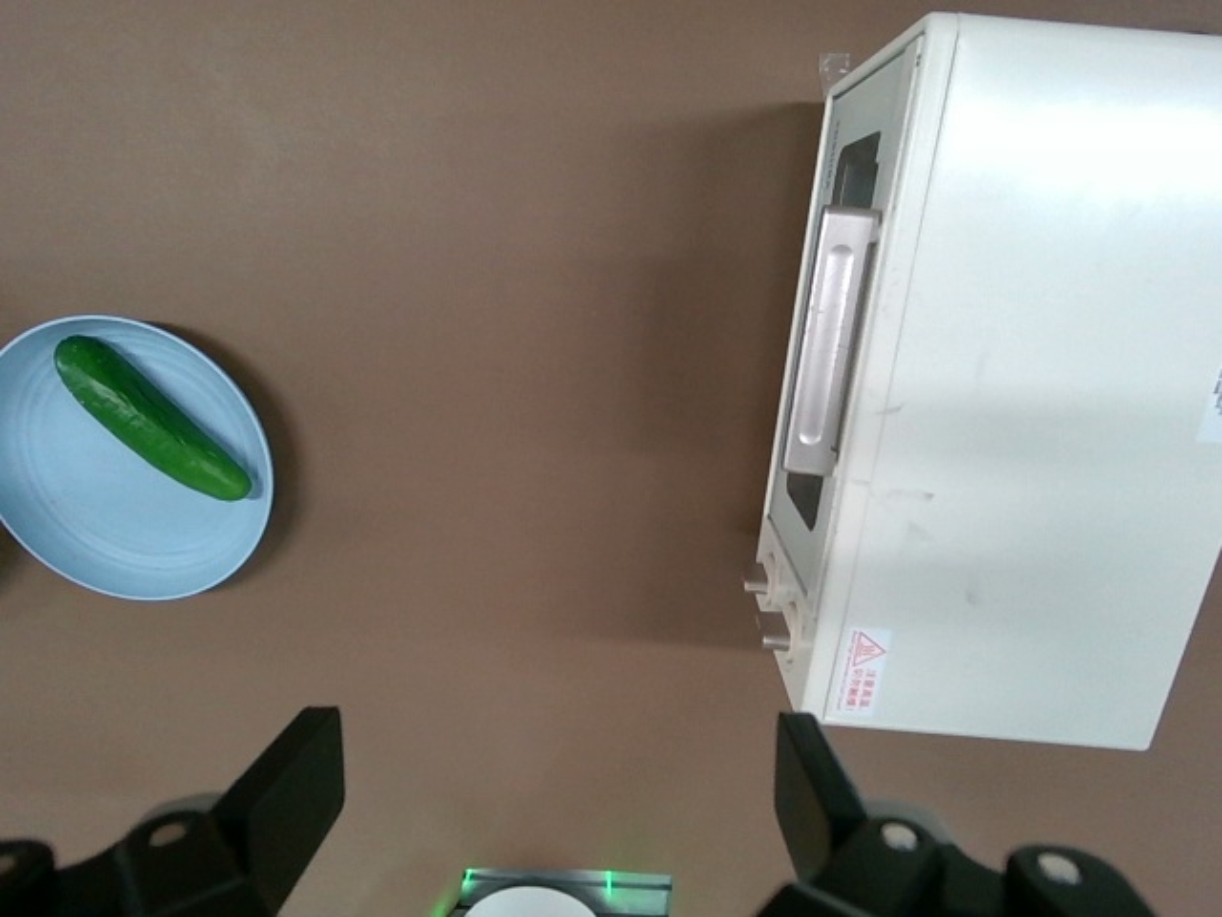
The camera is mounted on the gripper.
Q: To end up at the handle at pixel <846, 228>, should the plate at pixel <111, 524> be nudged left or right?
A: right
Q: In comparison to the plate at pixel <111, 524>, how is the handle placed relative to the camera: farther or closer?
A: closer
Q: Which way in the image, up or down, should the robot move the handle to put it at the plate at pixel <111, 524>?
A: down
Q: in this photo, which way does the green cucumber have to slide to end up at the handle: right or left?
A: right
Q: Which vertical direction in the frame gets the green cucumber over to the handle?
A: up
Q: Is a finger opening of 10 cm too small for the green cucumber? Return a boolean.
A: false
Q: The handle is the target. Does the green cucumber need to go farther from the camera or closer to it to reach it? Answer with one word.
A: closer
